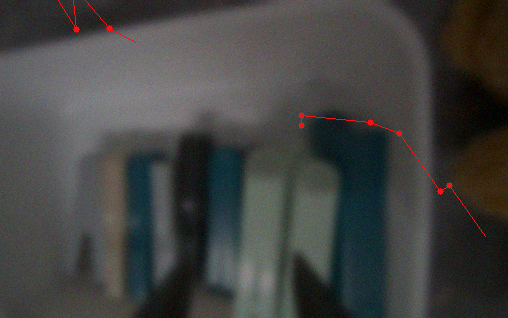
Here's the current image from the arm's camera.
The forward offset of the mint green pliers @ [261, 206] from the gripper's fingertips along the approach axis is 45 mm.
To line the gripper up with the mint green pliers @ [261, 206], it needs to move 11 mm right.
